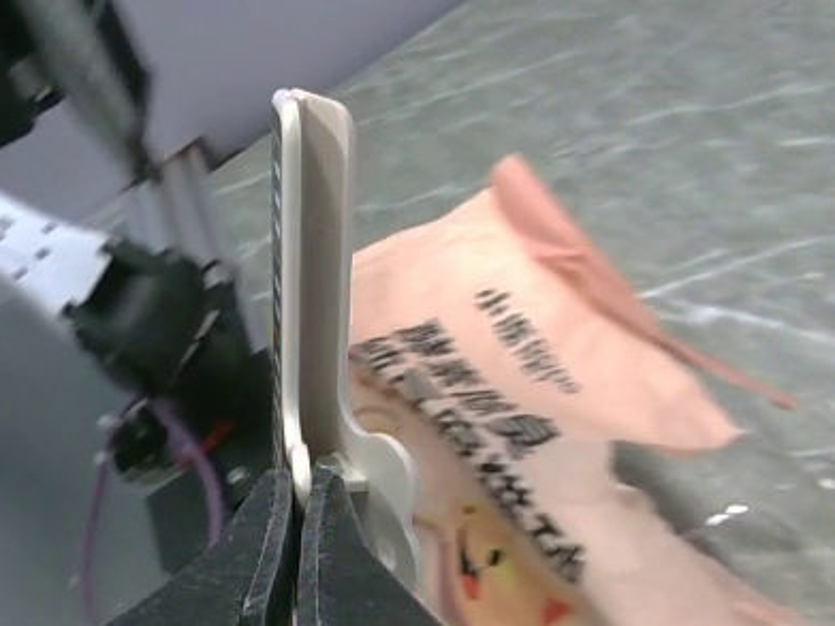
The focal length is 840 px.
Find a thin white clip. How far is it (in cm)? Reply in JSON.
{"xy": [314, 135], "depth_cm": 13.5}
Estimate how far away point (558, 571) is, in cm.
30.6
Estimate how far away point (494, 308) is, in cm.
37.1
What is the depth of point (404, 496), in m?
0.15
